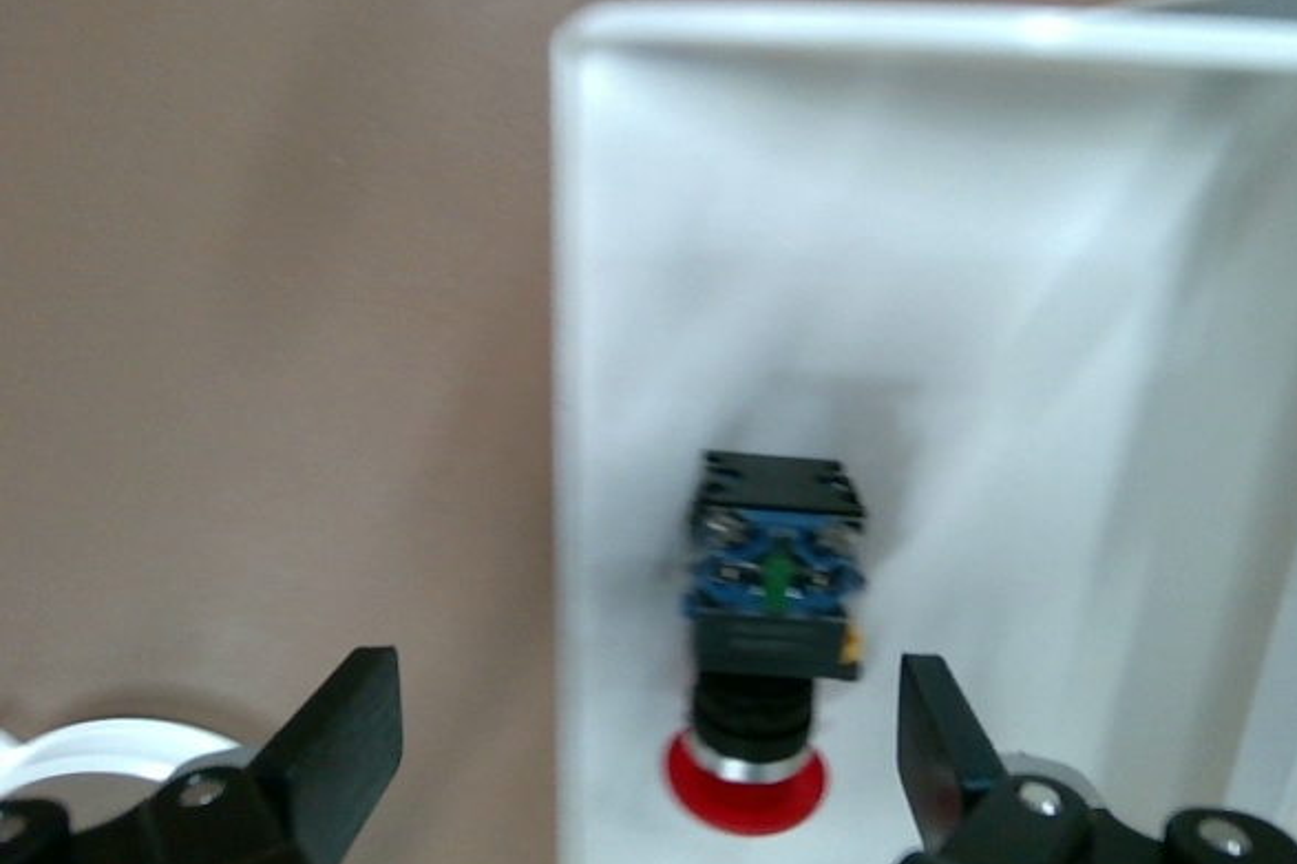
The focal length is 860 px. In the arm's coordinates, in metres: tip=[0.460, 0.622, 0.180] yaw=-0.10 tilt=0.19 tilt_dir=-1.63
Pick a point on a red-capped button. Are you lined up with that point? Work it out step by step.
Red-capped button: pixel (770, 637)
Going straight down, the gripper lands at: (663, 561)
Gap right in the image ≈ 0.023 m
Gap up in the image ≈ 0.001 m
Image right, in the arm's axes = (cos(yaw), sin(yaw)) = (cos(-0.10), sin(-0.10)) = (0.995, -0.100)
Image up, in the arm's axes = (-sin(yaw), cos(yaw)) = (0.100, 0.995)
Move = gap right * image right + gap up * image up = 0.023 * (0.995, -0.100) + 0.001 * (0.100, 0.995) = (0.023, -0.001) m
Target = tip + move = (0.460, 0.622) + (0.023, -0.001) = (0.483, 0.621) m
Length of the move = sqrt(0.023^2 + (-0.001)^2) = 0.023 m
Lined up (within 0.02 m)? 0.023 >= 0.02, so no
